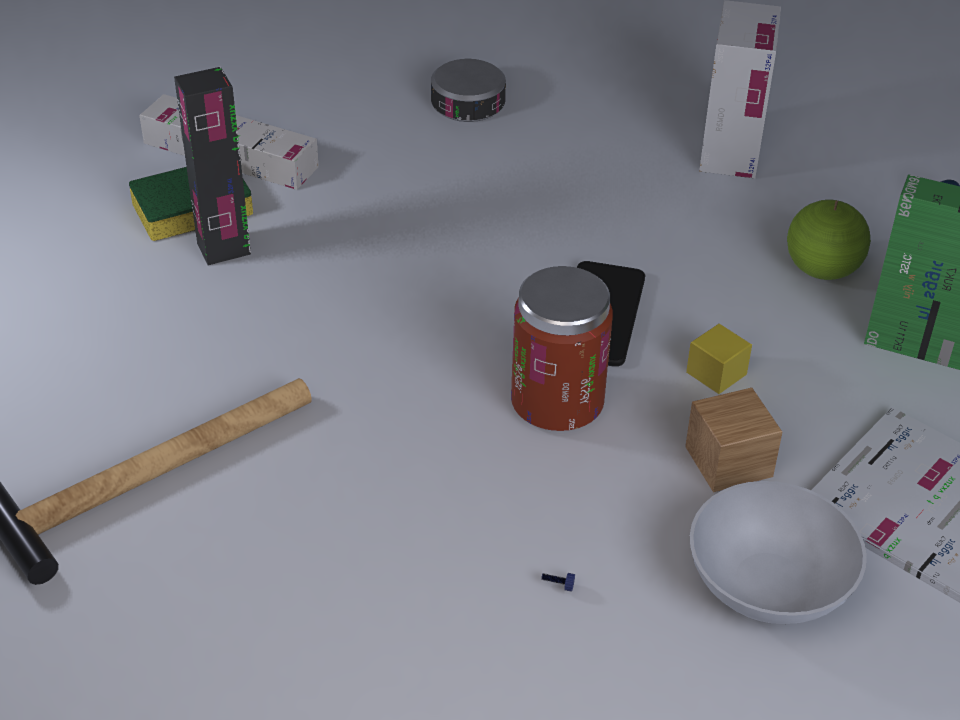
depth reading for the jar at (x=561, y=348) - 131 centimetres
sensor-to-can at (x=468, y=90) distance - 173 centimetres
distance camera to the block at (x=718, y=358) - 140 centimetres
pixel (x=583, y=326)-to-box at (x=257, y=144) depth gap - 34 centimetres
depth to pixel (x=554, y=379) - 134 centimetres
